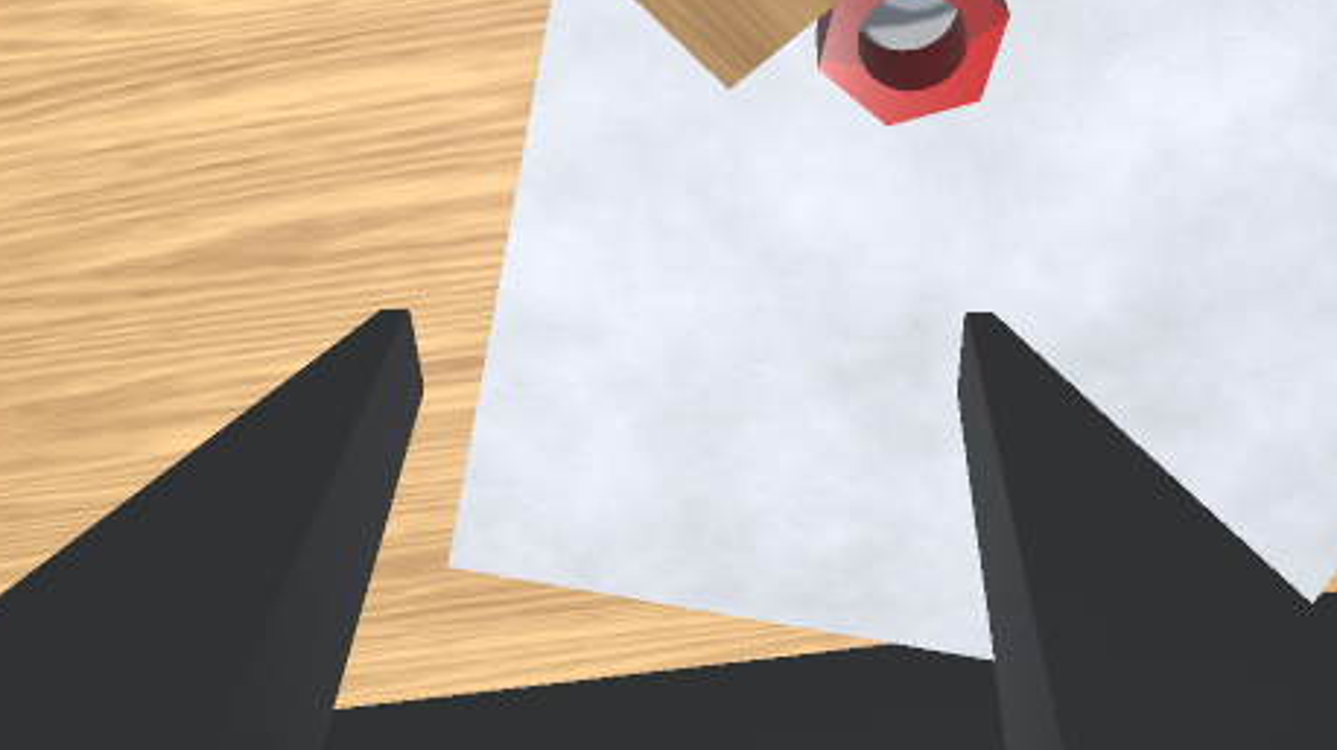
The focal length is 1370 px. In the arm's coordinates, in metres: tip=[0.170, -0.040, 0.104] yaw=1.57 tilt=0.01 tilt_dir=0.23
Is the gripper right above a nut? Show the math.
Nut: pixel (935, 62)
Where the gripper would land: (717, 5)
Error right in the image: about 0.047 m
Error up in the image: about -0.049 m
Image right, in the arm's axes = (cos(yaw), sin(yaw)) = (cos(1.57), sin(1.57)) = (0.001, 1.000)
Image up, in the arm's axes = (-sin(yaw), cos(yaw)) = (-1.000, 0.001)
Move = error right * image right + error up * image up = 0.047 * (0.001, 1.000) + (-0.049) * (-1.000, 0.001) = (0.049, 0.047) m
New position = tip + move = (0.170, -0.040) + (0.049, 0.047) = (0.219, 0.007) m
Length of the move = sqrt(0.049^2 + 0.047^2) = 0.068 m
Lined up (within 0.02 m)? 0.068 >= 0.02, so no
